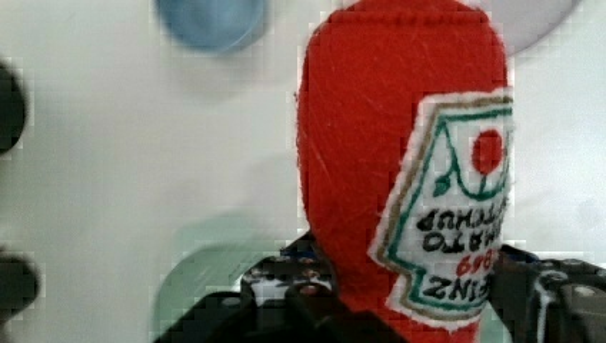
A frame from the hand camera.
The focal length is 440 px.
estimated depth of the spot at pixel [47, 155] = 0.405 m
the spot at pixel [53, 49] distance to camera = 0.412 m
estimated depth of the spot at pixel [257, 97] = 0.430 m
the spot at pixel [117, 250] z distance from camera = 0.406 m
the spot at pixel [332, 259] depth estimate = 0.124 m
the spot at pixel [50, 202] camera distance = 0.403 m
